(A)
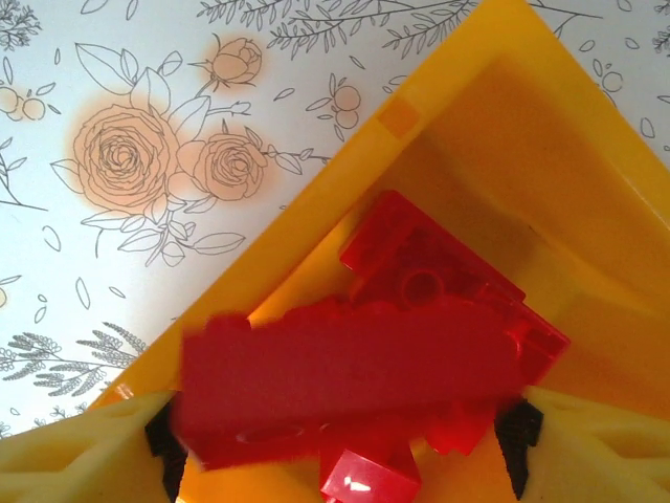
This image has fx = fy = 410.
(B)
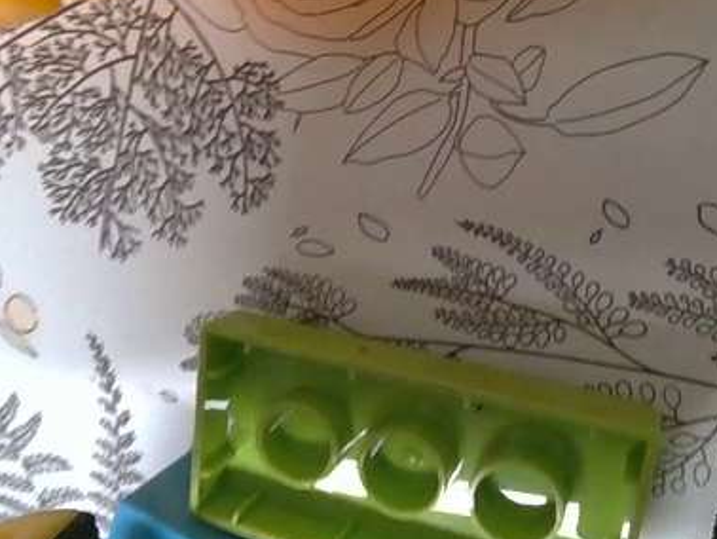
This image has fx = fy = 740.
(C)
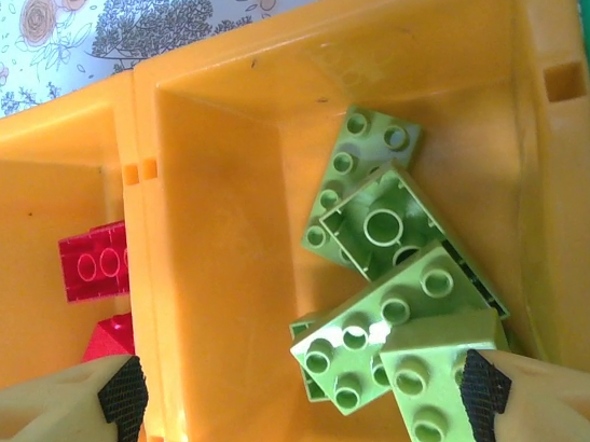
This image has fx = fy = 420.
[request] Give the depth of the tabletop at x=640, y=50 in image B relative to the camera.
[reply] Approx. 92 mm.
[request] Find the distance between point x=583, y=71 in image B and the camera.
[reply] Approx. 95 mm.
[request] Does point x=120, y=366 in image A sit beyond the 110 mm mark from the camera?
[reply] Yes.
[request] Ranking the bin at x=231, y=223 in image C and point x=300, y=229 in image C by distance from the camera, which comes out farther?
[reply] Point x=300, y=229 in image C.
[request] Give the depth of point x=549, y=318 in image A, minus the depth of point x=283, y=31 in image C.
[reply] 62 mm.
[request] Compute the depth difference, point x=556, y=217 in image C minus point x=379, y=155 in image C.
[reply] Approx. -82 mm.
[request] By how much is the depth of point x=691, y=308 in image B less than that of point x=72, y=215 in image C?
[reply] 134 mm.
